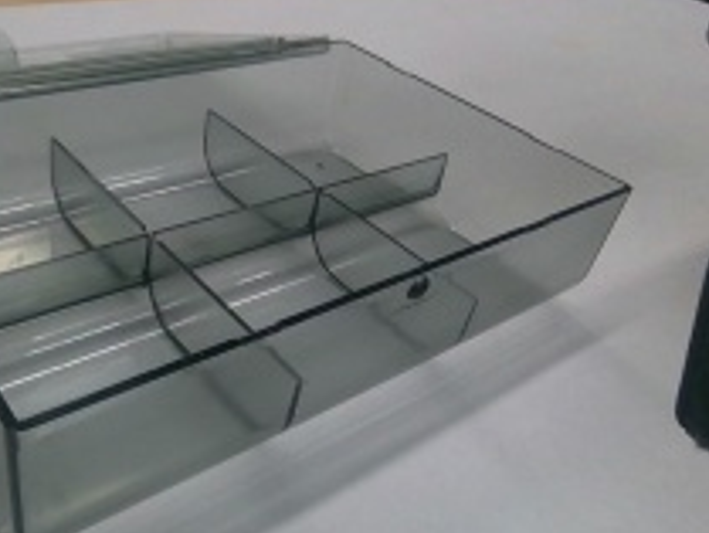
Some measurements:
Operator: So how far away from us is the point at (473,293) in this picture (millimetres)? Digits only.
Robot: 187
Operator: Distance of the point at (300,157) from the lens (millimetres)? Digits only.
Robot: 294
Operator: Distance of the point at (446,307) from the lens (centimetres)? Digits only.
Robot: 18.1
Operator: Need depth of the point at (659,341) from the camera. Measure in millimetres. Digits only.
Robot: 243
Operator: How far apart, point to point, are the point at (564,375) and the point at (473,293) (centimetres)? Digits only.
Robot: 5.0
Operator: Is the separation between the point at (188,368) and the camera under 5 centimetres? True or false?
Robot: False
